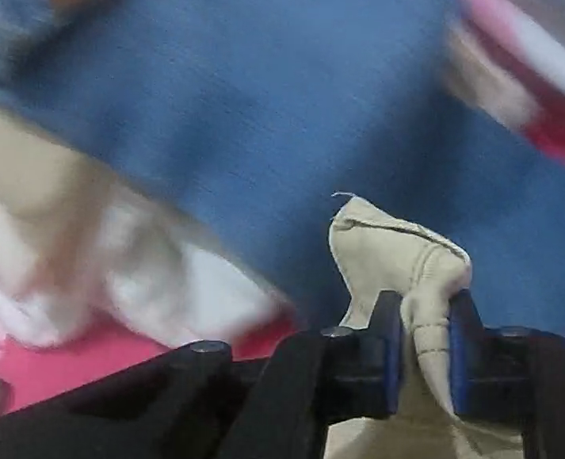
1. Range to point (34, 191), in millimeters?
Point (34, 191) sits about 289 mm away.
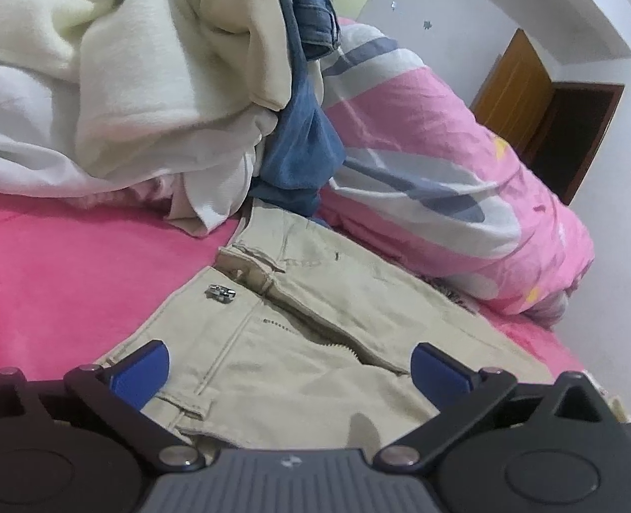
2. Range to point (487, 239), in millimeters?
Point (487, 239) sits about 525 mm away.
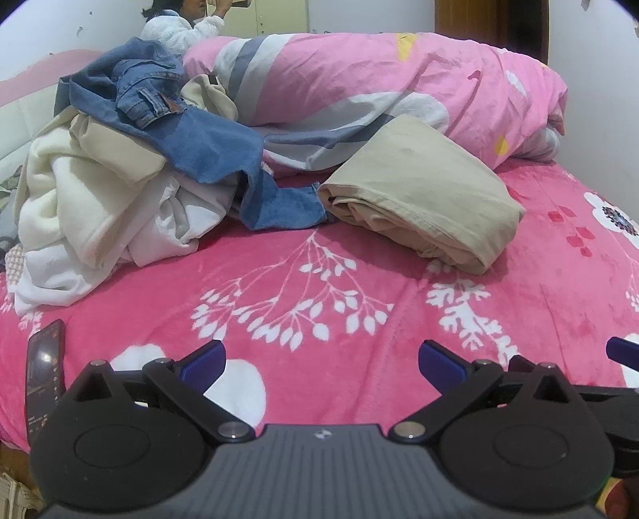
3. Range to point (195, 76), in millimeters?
Point (195, 76) sits about 488 mm away.
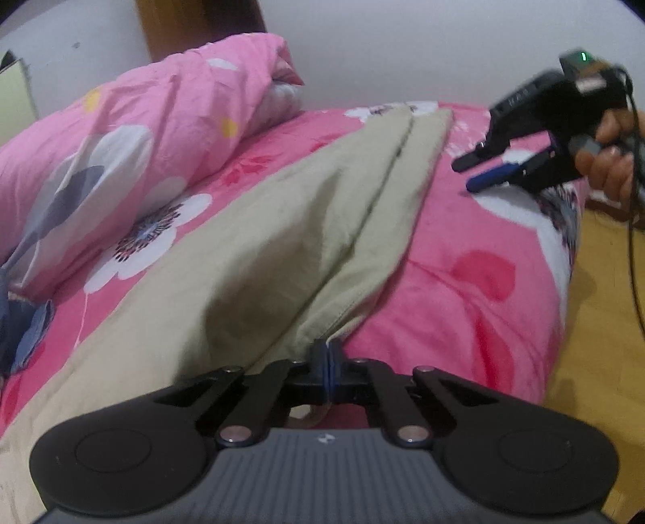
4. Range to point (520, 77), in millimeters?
Point (520, 77) sits about 885 mm away.
